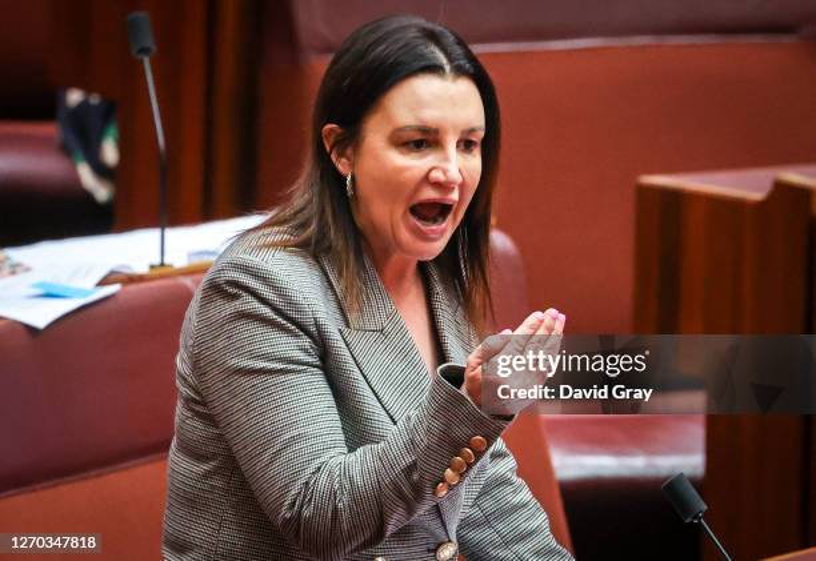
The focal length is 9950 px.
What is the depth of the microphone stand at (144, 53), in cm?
1271.7
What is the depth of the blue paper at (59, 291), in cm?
1219.1
